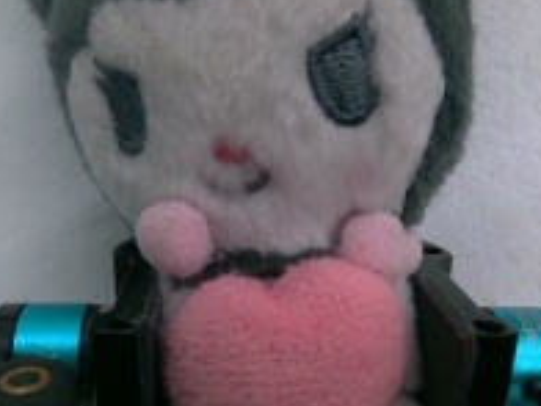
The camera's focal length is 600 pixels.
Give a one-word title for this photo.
Plushie
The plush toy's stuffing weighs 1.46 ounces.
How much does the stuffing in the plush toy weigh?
1.46 ounces
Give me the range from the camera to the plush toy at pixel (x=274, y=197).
6.5 cm
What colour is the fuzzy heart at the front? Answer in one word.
Pink
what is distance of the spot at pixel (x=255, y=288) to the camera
6.4 cm
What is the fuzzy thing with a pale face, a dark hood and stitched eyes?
It is a plush toy character.
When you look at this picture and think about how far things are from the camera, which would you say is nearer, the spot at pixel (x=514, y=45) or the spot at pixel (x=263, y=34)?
the spot at pixel (x=263, y=34)
